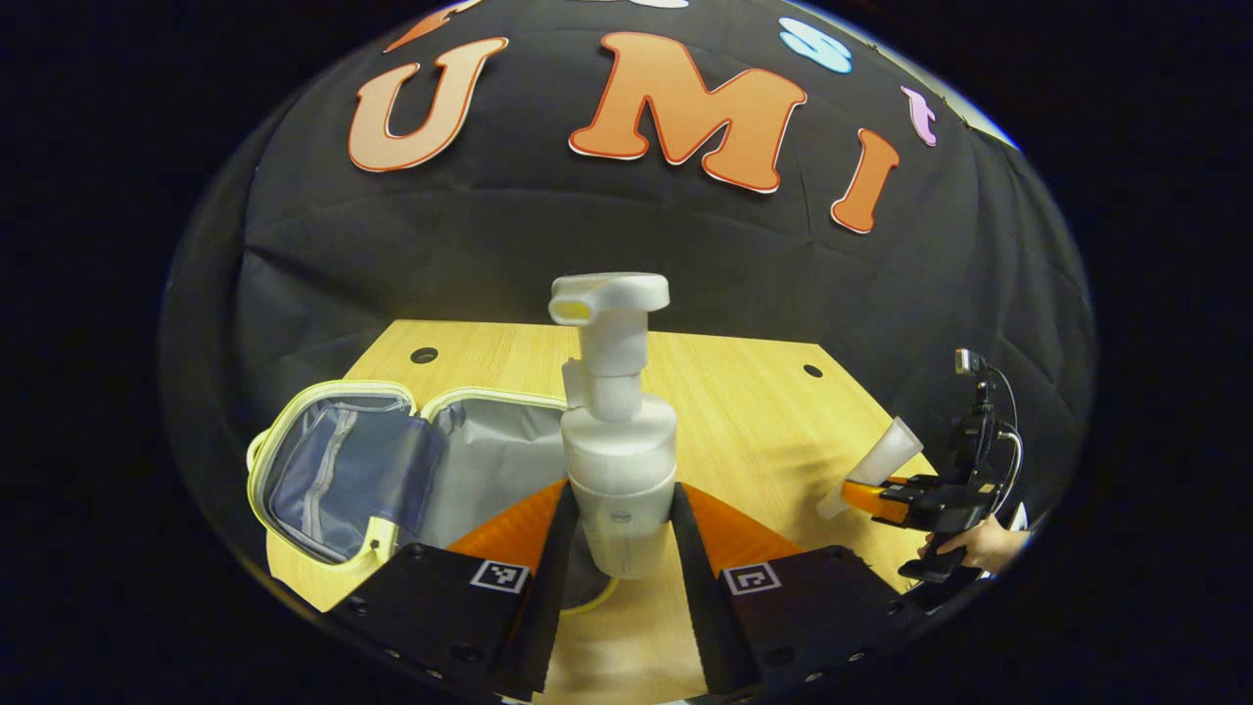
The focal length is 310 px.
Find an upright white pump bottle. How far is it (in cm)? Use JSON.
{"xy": [617, 431], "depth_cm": 10.3}
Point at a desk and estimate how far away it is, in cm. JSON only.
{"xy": [754, 411], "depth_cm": 52.2}
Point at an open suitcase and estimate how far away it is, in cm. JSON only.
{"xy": [392, 470], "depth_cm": 24.5}
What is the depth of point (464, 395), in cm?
38.4
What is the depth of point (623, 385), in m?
0.099
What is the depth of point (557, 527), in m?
0.099
